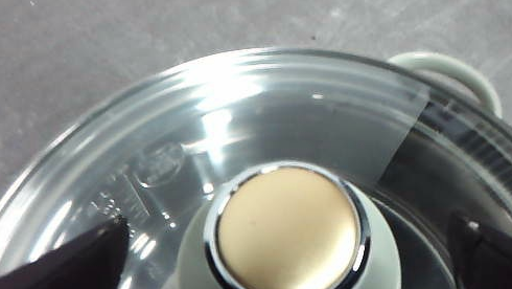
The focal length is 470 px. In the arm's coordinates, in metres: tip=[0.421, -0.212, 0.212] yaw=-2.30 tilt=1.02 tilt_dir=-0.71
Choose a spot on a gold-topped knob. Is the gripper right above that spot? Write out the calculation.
Gold-topped knob: at (286, 242)
Spot straight below the gripper: (288, 228)
Offset right in the picture ≈ 0.000 m
Offset up in the picture ≈ -0.004 m
Picture right, in the arm's axes = (cos(yaw), sin(yaw)) = (cos(-2.30), sin(-2.30)) = (-0.666, -0.746)
Picture up, in the arm's axes = (-sin(yaw), cos(yaw)) = (0.746, -0.666)
Move = offset right × picture right + offset up × picture up = 0.000 × (-0.666, -0.746) + (-0.004) × (0.746, -0.666) = (-0.003, 0.003) m
Target = tip + move = (0.421, -0.212) + (-0.003, 0.003) = (0.418, -0.209) m
Length of the move = √((-0.003)² + 0.003²) = 0.004 m
Lined up (within 0.02 m)? 0.004 < 0.02, so yes
